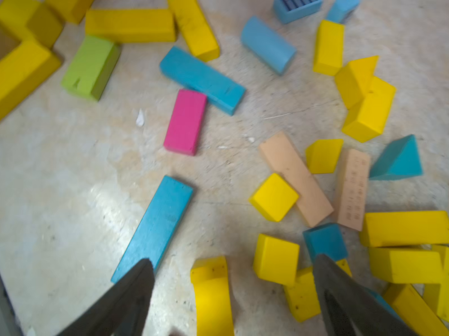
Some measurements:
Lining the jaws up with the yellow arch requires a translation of two centimetres left and six centimetres down.
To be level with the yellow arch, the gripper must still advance three centimetres.
